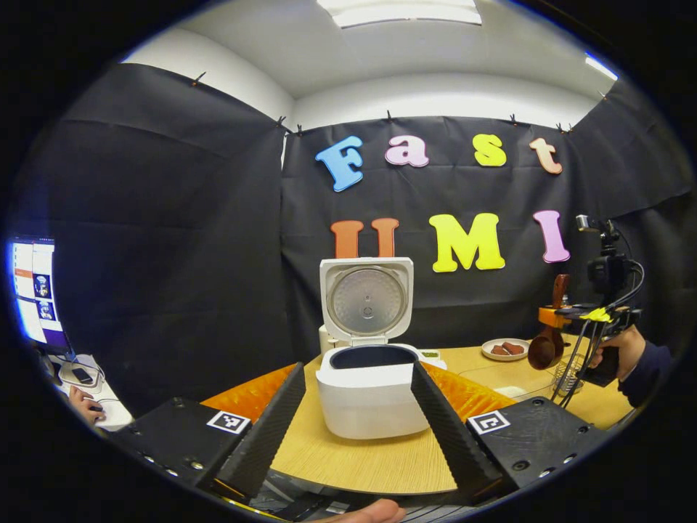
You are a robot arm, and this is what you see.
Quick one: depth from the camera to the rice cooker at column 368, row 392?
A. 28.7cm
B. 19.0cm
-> A
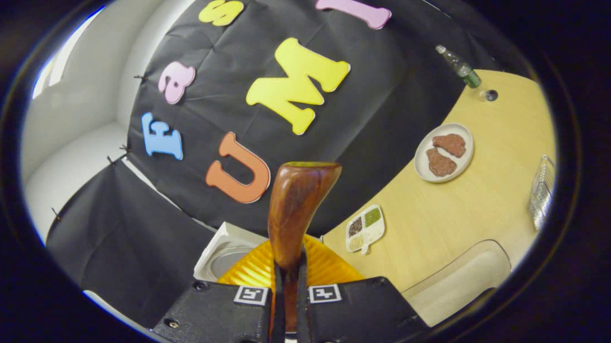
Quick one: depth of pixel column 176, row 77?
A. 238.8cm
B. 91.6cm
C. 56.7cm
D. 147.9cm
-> C
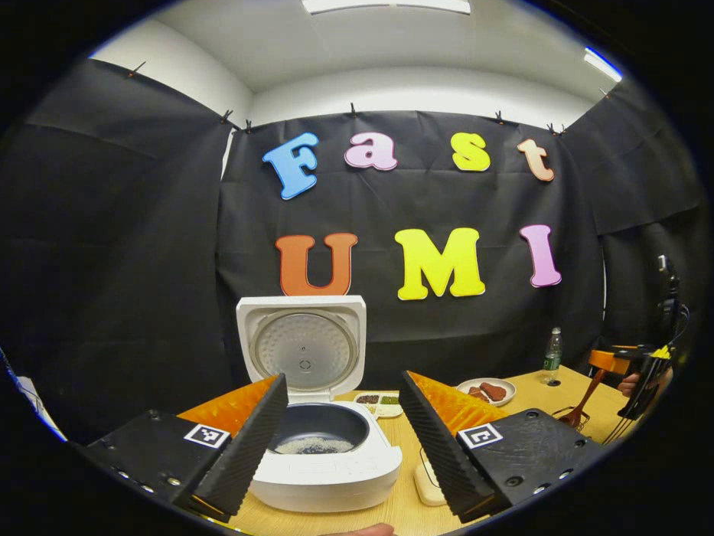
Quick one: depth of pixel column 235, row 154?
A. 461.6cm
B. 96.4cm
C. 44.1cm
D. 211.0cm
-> B
